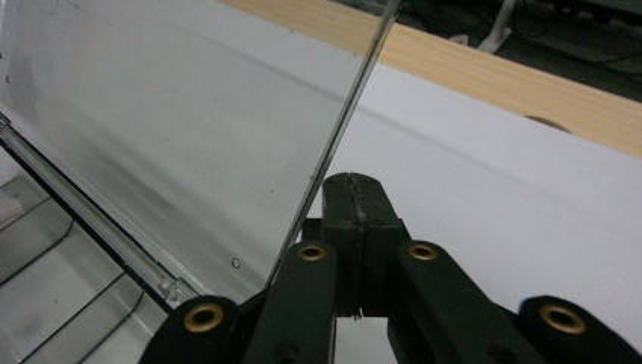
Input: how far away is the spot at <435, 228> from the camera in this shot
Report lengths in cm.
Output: 16.6 centimeters
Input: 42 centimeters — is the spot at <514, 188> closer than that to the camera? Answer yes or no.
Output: yes
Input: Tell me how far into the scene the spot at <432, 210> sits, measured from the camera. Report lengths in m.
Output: 0.172 meters
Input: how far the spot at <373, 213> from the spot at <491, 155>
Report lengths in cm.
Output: 14.3 centimeters
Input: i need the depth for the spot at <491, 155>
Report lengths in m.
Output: 0.194 meters
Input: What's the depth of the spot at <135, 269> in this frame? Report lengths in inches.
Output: 4.2 inches
